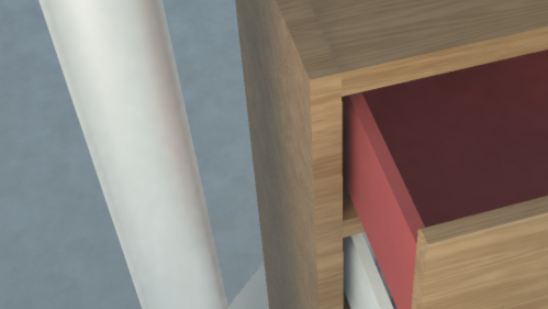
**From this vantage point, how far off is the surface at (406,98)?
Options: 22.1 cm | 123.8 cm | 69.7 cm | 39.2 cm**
69.7 cm

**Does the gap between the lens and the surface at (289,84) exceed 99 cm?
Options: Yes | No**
No

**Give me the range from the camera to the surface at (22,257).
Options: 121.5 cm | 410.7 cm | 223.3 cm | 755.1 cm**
223.3 cm

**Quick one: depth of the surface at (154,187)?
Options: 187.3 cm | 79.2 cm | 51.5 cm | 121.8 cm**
51.5 cm

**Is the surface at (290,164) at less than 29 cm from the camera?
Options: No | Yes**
No

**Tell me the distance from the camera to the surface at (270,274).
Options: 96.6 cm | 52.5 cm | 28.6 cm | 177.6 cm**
96.6 cm

